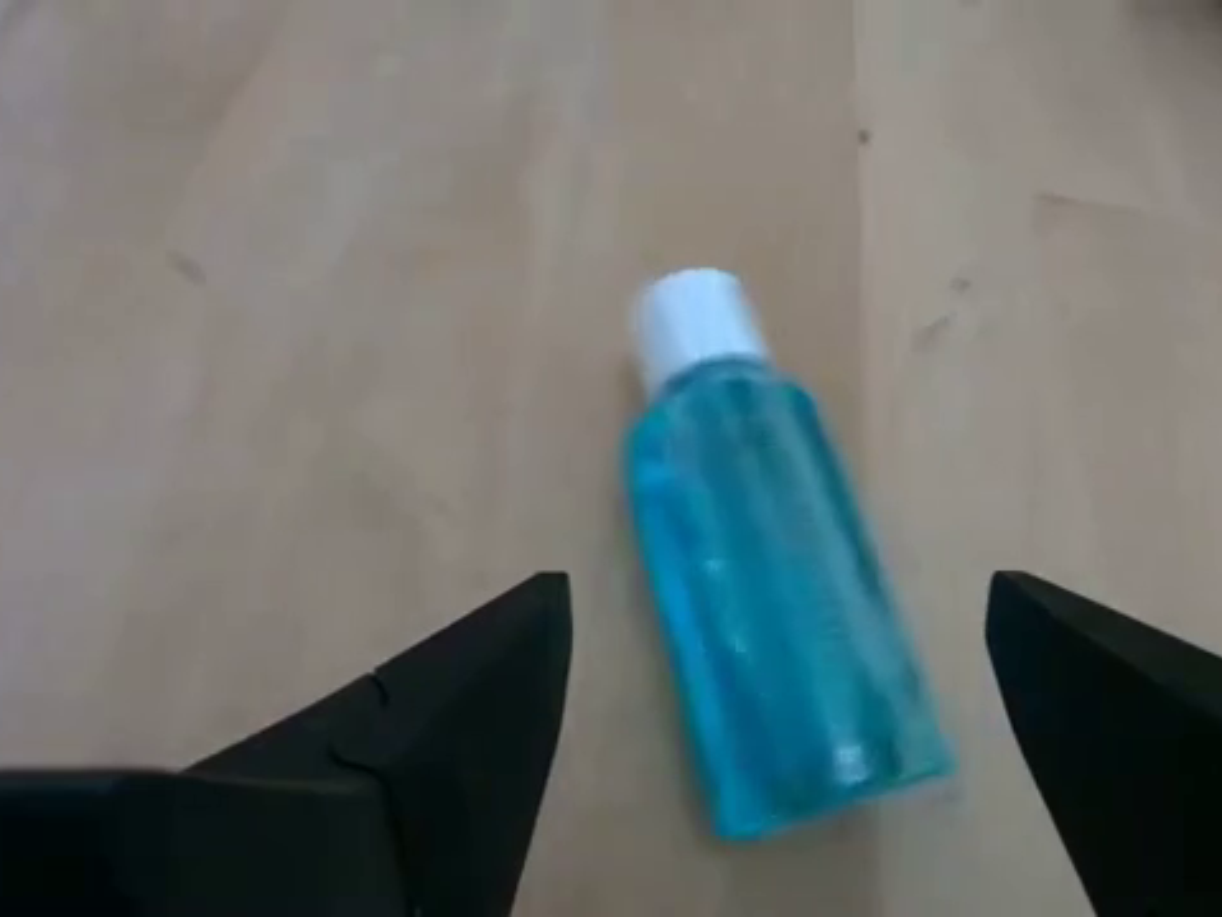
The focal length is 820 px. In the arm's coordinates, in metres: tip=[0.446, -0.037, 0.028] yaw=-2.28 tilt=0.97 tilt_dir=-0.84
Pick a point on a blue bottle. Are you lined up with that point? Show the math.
Blue bottle: pixel (810, 722)
Going straight down, the gripper lands at: (752, 641)
Offset right in the picture ≈ 0.008 m
Offset up in the picture ≈ -0.011 m
Picture right, in the arm's axes = (cos(yaw), sin(yaw)) = (cos(-2.28), sin(-2.28)) = (-0.651, -0.759)
Picture up, in the arm's axes = (-sin(yaw), cos(yaw)) = (0.759, -0.651)
Move = offset right · picture right + offset up · picture up = 0.008 · (-0.651, -0.759) + (-0.011) · (0.759, -0.651) = (-0.014, 0.001) m
Target = tip + move = (0.446, -0.037) + (-0.014, 0.001) = (0.432, -0.036) m
Length of the move = √((-0.014)² + 0.001²) = 0.014 m
Lined up (within 0.02 m)? 0.014 < 0.02, so yes
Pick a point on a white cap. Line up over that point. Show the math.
White cap: pixel (691, 317)
Going straight down, the gripper lands at: (752, 641)
Offset right in the picture ≈ -0.010 m
Offset up in the picture ≈ 0.058 m
Picture right, in the arm's axes = (cos(yaw), sin(yaw)) = (cos(-2.28), sin(-2.28)) = (-0.651, -0.759)
Picture up, in the arm's axes = (-sin(yaw), cos(yaw)) = (0.759, -0.651)
Move = offset right · picture right + offset up · picture up = -0.010 · (-0.651, -0.759) + 0.058 · (0.759, -0.651) = (0.051, -0.030) m
Target = tip + move = (0.446, -0.037) + (0.051, -0.030) = (0.497, -0.067) m
Length of the move = √(0.051² + (-0.030)²) = 0.059 m
Lined up before the move (within 0.02 m)? 0.059 ≥ 0.02, so no
